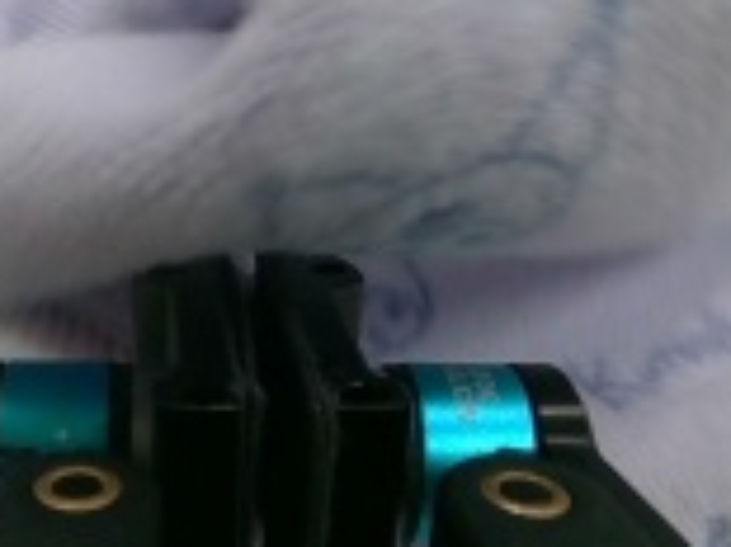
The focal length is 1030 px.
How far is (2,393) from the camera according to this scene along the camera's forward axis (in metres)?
0.079

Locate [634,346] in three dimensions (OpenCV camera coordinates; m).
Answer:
(0.029, 0.008, 0.123)

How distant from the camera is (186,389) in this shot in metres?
0.075

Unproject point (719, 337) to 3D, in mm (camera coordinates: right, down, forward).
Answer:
(39, 7, 128)

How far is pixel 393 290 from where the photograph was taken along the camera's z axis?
0.116m

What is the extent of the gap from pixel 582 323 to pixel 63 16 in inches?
2.77

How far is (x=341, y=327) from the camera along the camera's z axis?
86mm

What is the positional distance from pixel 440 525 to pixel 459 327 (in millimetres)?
44

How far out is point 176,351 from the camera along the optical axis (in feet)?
0.265

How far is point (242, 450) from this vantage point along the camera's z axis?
76mm

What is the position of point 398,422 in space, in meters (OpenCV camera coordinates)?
(0.002, 0.011, 0.078)

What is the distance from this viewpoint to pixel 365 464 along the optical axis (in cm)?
7.7

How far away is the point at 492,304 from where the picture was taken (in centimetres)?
11.9

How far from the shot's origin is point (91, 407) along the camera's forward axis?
3.11 inches

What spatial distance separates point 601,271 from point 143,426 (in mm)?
67
